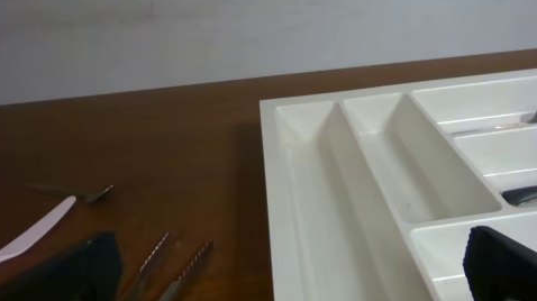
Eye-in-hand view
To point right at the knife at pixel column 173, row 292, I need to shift 9.3 centimeters left and 16.8 centimeters down.
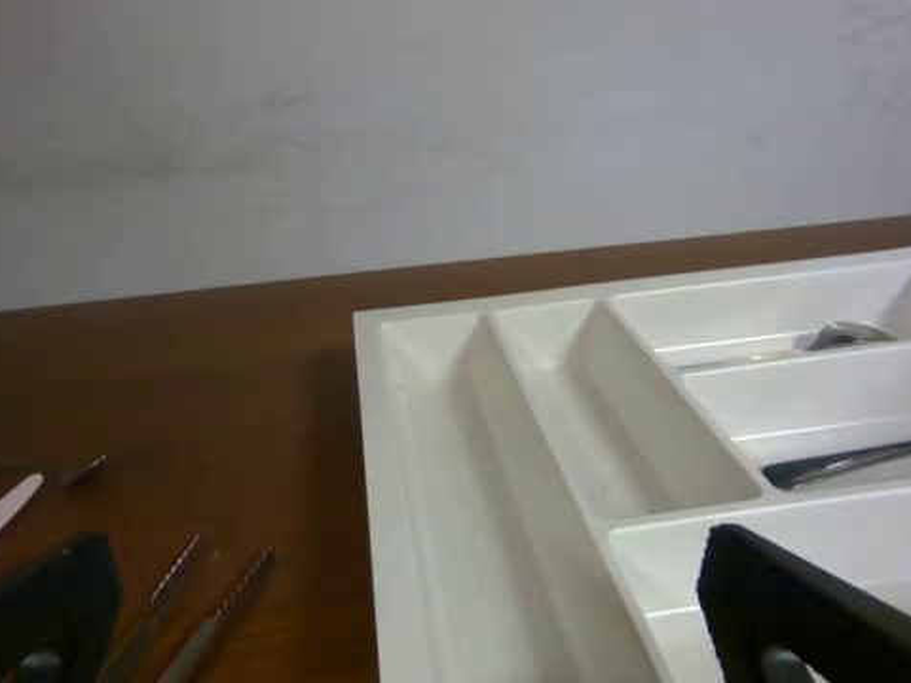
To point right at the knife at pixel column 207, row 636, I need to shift 9.3 centimeters left and 16.8 centimeters down.
